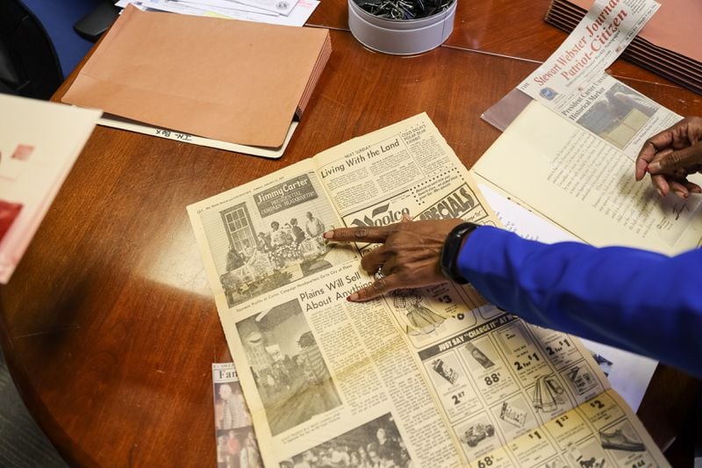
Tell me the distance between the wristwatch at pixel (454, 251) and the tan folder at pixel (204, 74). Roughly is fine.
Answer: I get 17 inches.
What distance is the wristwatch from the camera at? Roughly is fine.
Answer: It's about 26 inches away.
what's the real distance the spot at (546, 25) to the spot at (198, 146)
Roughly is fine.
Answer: They're about 21 inches apart.
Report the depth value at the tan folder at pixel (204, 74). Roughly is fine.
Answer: Somewhere near 33 inches.
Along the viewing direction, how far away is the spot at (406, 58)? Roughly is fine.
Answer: Somewhere near 34 inches.
